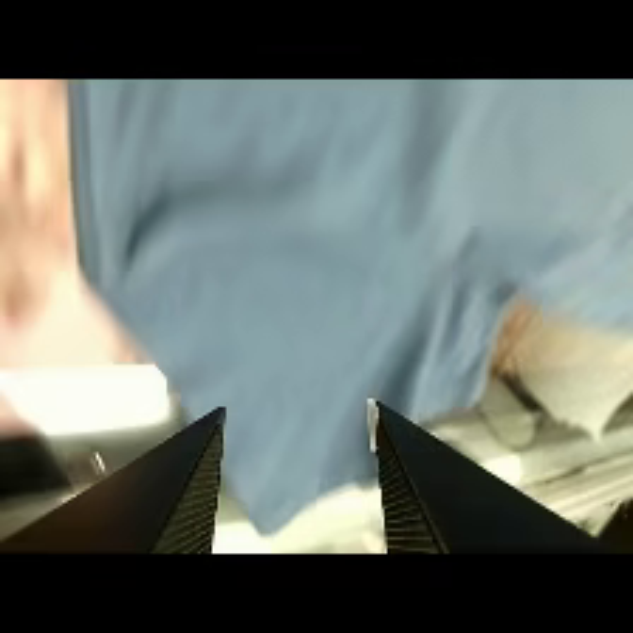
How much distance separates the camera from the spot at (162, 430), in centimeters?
Roughly 34.9 centimeters.

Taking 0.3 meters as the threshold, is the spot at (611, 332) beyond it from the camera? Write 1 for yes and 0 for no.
1

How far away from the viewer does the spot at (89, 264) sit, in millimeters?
That's 275 millimeters.

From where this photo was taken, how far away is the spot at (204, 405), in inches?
About 13.8 inches from the camera.

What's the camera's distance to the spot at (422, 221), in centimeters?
Around 35.3 centimeters.

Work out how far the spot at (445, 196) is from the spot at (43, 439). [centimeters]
22.9 centimeters

